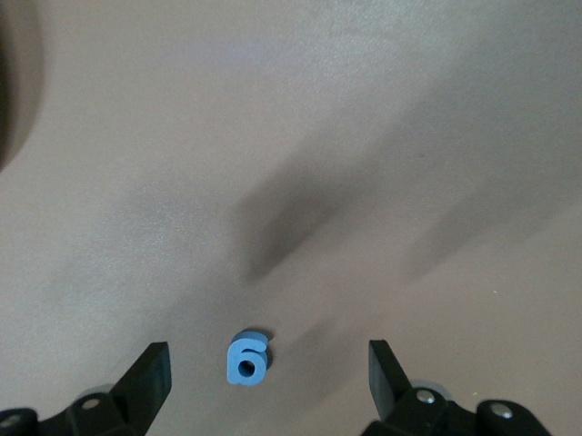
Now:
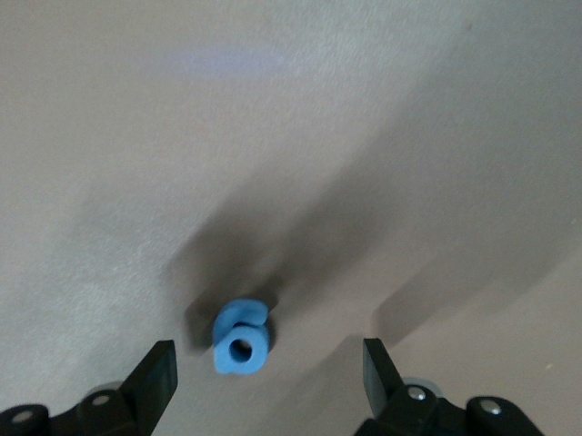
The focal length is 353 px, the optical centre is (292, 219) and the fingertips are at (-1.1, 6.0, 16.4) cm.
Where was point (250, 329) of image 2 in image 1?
[254, 354]
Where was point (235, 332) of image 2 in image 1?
[243, 356]
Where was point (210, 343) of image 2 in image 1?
[224, 362]
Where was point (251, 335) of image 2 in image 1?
[255, 358]
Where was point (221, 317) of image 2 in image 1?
[233, 344]
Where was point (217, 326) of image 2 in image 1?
[231, 350]
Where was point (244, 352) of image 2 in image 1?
[249, 369]
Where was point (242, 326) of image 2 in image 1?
[248, 351]
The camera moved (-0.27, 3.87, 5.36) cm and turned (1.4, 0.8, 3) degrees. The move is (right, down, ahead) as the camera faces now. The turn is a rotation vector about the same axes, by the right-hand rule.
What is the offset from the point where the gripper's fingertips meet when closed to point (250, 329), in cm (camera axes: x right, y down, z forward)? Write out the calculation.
Match in image 1: (254, 354)
Lens distortion: small
With the camera's turn undone = (254, 354) rotated by (-1.4, -0.8, -3) degrees = (256, 366)
Parallax in y = 366 - 329 = 37 px
Pixels from centre = 366 - 219 = 147 px
Depth = (focal length · move down - pixels from centre · move ahead) / parallax = (353 · 3.87 - 147 · 5.36) / 37 = (1366.11 - 787.92) / 37 = 578.19 / 37 = 15.6 cm
Right of the camera = (x - centre x) · depth / focal length = (250 - 292) · 15.6 / 353 = -1.9 cm
Down from the camera = (y - centre y) · depth / focal length = (329 - 219) · 15.6 / 353 = 4.9 cm
From the fingertips = (right, down, depth) - fingertips = (-1.9, 4.9, 15.6) - (-1.1, 6.0, 16.4) = (-0.8, -1.1, -0.8) cm
If I closed now, would that point be between the fingertips? maybe
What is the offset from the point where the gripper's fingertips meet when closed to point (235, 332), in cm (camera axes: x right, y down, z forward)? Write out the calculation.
Match in image 1: (243, 356)
Lens distortion: small
With the camera's turn undone = (243, 356) rotated by (-1.4, -0.8, -3) degrees = (245, 369)
Parallax in y = 369 - 332 = 37 px
Pixels from centre = 369 - 219 = 150 px
Depth = (focal length · move down - pixels from centre · move ahead) / parallax = (353 · 3.87 - 150 · 5.36) / 37 = (1366.11 - 804) / 37 = 562.11 / 37 = 15.2 cm
Right of the camera = (x - centre x) · depth / focal length = (235 - 292) · 15.2 / 353 = -2.5 cm
Down from the camera = (y - centre y) · depth / focal length = (332 - 219) · 15.2 / 353 = 4.9 cm
From the fingertips = (right, down, depth) - fingertips = (-2.5, 4.9, 15.2) - (-1.1, 6.0, 16.4) = (-1.4, -1.1, -1.2) cm
If I closed now, would that point be between the fingertips? maybe
